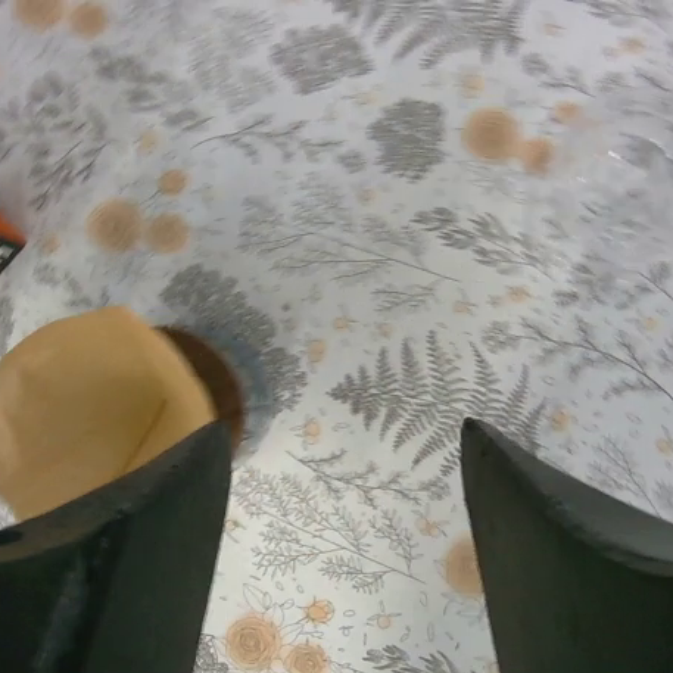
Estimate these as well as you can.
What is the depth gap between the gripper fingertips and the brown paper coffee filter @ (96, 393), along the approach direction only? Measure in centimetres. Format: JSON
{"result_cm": 8.3}
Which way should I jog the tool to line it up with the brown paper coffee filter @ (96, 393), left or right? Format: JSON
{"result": "left"}
